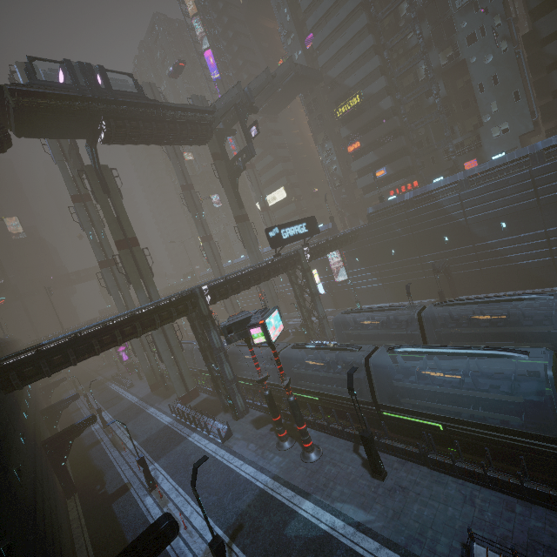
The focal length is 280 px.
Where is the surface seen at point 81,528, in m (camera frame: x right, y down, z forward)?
(-12.75, 16.19, 18.02)

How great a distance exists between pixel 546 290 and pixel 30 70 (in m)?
49.4

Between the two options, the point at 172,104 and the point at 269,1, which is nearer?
the point at 172,104

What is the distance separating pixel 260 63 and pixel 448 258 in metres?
58.8

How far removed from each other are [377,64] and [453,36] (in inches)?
376

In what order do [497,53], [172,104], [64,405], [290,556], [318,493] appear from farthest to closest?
[497,53] → [64,405] → [172,104] → [318,493] → [290,556]

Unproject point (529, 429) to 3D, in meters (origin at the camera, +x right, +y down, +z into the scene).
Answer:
(11.26, 6.77, 12.48)

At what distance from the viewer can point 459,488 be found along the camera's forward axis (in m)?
12.4

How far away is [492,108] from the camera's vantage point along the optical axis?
36.2 m

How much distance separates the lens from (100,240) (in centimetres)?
3766

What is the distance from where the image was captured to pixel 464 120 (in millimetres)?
41875

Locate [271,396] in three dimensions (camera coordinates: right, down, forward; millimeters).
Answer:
(-498, 7933, 18734)

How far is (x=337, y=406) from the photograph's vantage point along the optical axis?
19.3 metres

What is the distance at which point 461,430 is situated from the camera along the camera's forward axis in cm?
1362

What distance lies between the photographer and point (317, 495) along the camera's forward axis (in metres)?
14.5

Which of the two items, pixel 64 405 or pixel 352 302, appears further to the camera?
pixel 352 302

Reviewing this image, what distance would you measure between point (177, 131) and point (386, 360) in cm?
2997

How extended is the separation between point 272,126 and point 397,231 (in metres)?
40.4

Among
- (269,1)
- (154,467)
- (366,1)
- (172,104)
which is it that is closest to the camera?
(154,467)

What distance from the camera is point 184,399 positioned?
30.6m

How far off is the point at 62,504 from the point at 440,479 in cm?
2532

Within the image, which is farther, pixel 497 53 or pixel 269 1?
pixel 269 1

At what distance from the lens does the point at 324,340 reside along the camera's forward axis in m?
33.4
